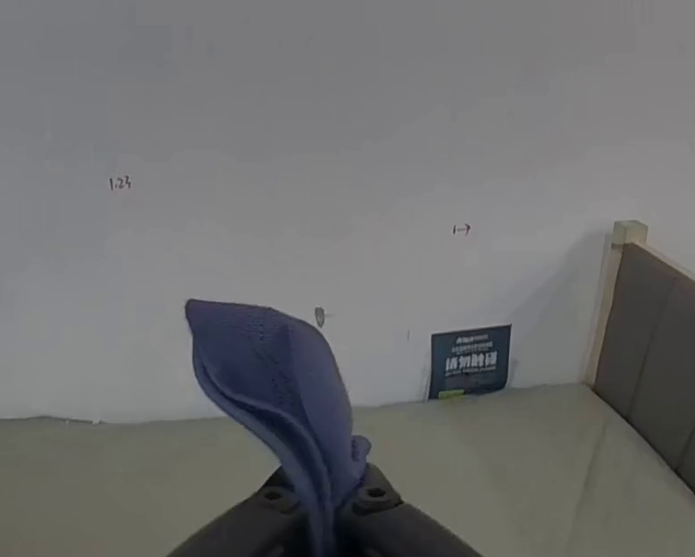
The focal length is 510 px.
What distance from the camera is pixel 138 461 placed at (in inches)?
32.19

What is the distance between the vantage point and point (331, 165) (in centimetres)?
84.4

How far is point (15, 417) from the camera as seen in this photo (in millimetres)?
940

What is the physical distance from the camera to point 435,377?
1030 millimetres

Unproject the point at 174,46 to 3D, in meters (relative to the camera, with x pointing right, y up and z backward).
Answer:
(-0.278, 0.370, -0.731)

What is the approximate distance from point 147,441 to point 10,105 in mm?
656

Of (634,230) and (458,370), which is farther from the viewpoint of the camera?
(458,370)

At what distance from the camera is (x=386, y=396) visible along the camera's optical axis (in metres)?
1.041

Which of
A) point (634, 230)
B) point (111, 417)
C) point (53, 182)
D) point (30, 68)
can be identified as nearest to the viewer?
point (30, 68)

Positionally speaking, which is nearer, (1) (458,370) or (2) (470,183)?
(2) (470,183)

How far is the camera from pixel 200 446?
0.864m

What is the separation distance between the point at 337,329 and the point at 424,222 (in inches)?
10.28

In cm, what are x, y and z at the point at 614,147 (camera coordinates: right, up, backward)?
(52.8, 25.2, -89.5)

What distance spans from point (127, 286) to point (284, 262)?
29.5 centimetres

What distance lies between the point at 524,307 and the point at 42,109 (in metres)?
0.987

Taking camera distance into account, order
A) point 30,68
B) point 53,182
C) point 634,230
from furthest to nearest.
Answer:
point 634,230
point 53,182
point 30,68

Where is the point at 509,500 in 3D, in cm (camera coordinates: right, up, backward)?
(25.0, -34.2, -71.4)

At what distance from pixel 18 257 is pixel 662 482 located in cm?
118.5

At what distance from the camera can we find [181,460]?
82.4cm

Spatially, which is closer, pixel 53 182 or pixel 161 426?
pixel 53 182

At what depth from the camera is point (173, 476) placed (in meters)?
0.787

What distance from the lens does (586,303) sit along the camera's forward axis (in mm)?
1024

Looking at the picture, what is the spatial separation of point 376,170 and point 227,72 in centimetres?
30.0
